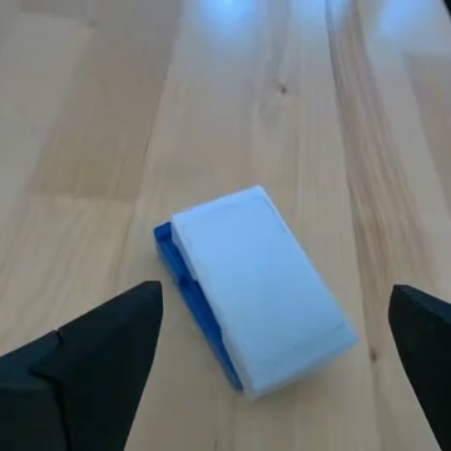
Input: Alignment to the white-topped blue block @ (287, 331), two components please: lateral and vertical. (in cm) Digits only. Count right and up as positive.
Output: (+0.4, -1.1)
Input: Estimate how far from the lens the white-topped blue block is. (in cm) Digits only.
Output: 11.6
